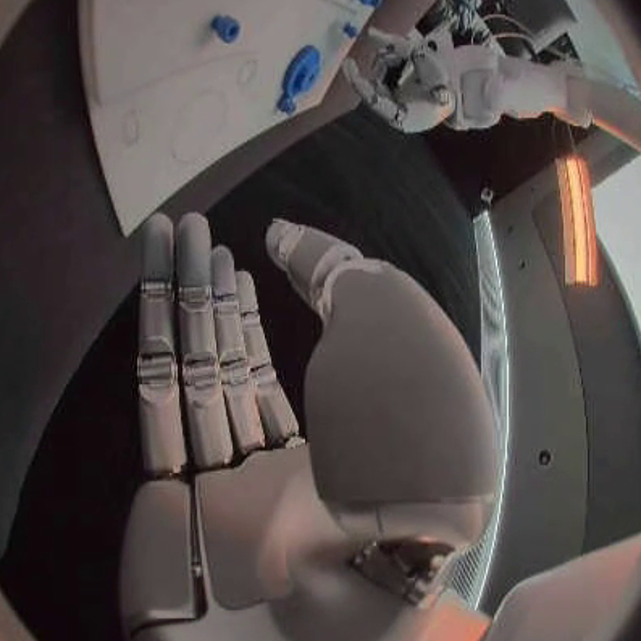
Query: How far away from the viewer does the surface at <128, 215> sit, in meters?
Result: ~0.131 m
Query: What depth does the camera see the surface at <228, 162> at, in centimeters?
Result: ~25.1 cm
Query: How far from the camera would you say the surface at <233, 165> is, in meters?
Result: ~0.268 m
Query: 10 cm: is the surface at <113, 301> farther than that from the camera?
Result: Yes
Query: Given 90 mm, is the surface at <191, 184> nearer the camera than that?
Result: No
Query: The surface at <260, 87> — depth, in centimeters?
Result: ~17.5 cm
